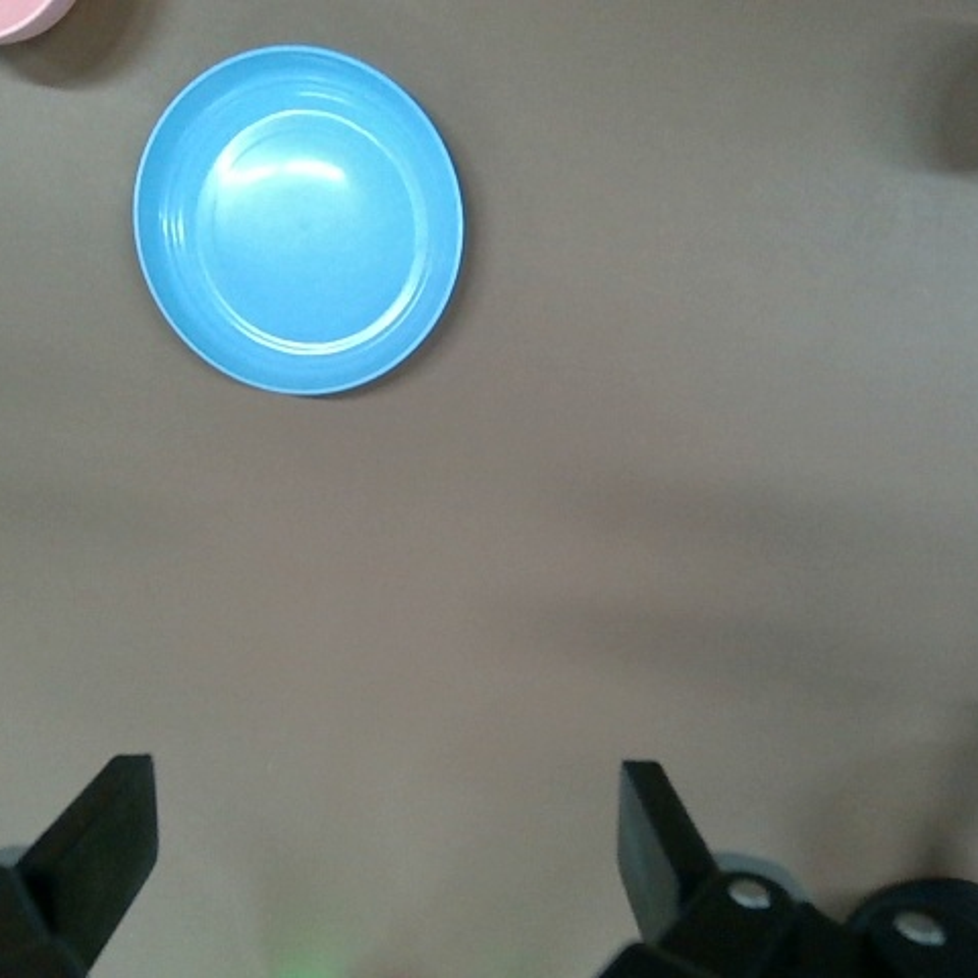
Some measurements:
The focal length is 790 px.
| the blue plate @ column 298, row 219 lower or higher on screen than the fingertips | higher |
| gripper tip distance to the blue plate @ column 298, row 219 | 40cm |
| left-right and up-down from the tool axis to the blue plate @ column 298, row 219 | left by 8cm and up by 19cm |
